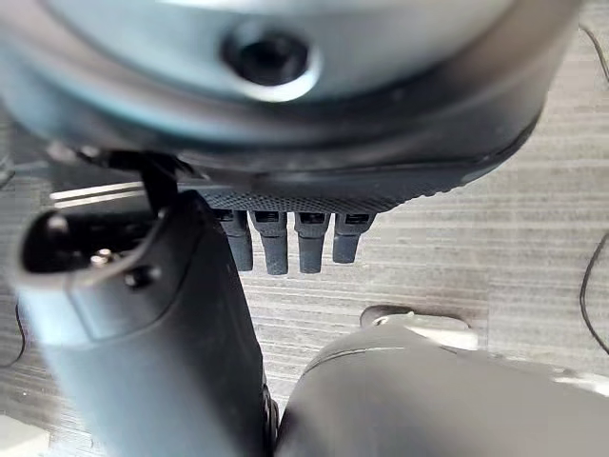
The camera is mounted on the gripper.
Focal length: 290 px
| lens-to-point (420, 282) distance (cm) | 59.1 |
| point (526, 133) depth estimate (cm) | 6.9 |
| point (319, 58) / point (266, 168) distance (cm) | 2.4 |
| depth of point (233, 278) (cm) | 6.3 |
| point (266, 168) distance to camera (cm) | 6.3 |
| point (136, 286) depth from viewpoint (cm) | 4.4 |
